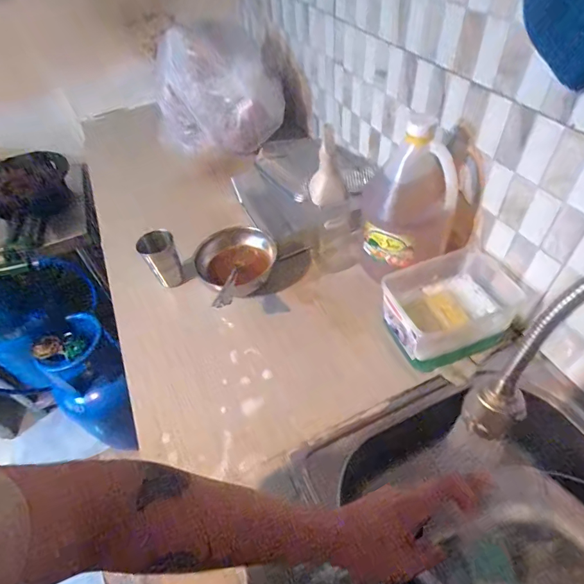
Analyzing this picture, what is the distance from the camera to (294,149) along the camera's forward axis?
0.925 metres

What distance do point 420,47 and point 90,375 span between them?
1160 millimetres

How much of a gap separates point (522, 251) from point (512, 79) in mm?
222

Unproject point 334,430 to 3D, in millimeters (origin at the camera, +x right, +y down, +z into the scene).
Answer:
(59, 193, 546)

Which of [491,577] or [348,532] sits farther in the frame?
[491,577]

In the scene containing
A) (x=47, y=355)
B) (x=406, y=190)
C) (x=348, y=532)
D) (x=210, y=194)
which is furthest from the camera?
(x=47, y=355)

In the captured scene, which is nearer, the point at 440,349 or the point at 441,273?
the point at 440,349

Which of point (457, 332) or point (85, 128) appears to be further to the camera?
point (85, 128)

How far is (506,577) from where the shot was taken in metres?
0.446

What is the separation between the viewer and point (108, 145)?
1.276 metres

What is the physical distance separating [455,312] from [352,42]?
53.4cm

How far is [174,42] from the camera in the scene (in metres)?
0.847

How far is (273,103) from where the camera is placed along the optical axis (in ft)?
3.385

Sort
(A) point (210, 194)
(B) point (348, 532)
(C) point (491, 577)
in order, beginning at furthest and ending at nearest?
(A) point (210, 194)
(C) point (491, 577)
(B) point (348, 532)

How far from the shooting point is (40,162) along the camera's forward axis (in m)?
1.117

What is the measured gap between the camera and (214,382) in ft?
2.015

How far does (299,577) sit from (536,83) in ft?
2.026

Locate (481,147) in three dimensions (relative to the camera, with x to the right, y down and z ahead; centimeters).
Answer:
(26.5, -20.1, 54.4)

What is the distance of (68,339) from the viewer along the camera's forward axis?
117.7cm

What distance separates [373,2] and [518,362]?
61.0 cm

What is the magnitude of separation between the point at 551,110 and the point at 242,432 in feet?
1.811

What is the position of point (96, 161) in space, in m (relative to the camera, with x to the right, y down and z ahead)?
(-0.647, -0.432, 1.288)

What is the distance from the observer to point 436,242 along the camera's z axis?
61.1 cm
